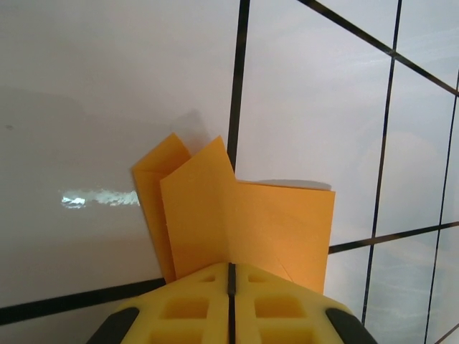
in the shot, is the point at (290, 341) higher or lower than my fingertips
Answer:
lower
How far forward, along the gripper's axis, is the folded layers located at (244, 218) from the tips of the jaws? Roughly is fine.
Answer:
1 centimeter
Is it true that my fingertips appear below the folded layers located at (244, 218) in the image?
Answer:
yes
